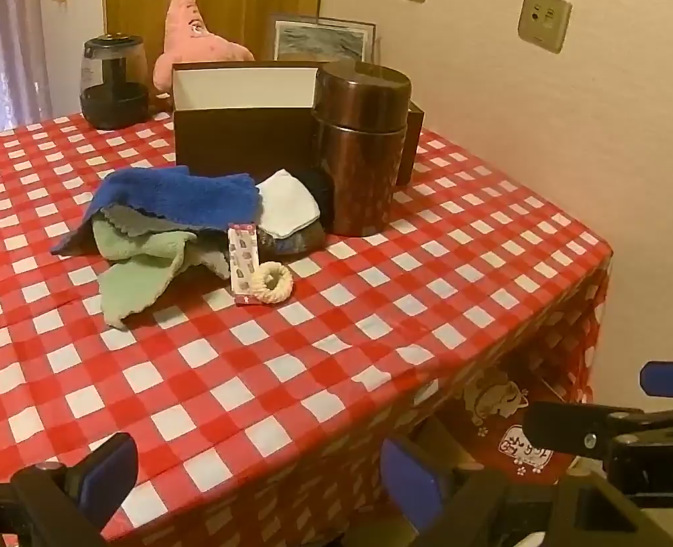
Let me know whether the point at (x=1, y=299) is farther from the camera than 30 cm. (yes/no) yes
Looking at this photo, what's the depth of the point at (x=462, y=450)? 67.8 cm
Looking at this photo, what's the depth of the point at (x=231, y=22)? 95.9 cm
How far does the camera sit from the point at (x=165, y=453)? 34.0 cm
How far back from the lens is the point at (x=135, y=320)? 44.6 cm
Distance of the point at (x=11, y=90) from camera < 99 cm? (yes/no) no
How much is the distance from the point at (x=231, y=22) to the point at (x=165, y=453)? 92.4 cm
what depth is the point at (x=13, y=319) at 41.3 cm
